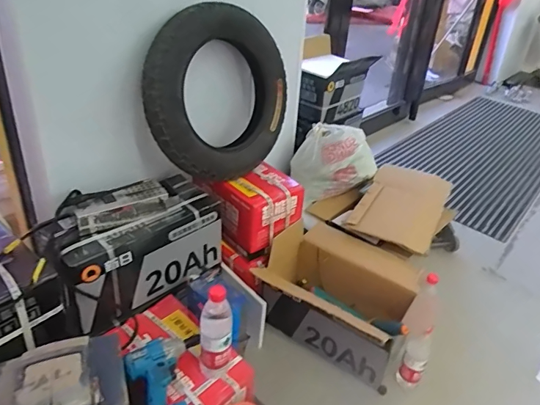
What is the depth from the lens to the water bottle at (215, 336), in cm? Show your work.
Edge pixels: (215, 284), (215, 376)
True span parallel to the image plane ≈ 18.8 cm
Apparent span = 376 - 284 = 92 px
Focal length ≈ 430 px
Depth = focal length * true span / apparent span = 430 * 18.8 / 92 = 87.9 cm
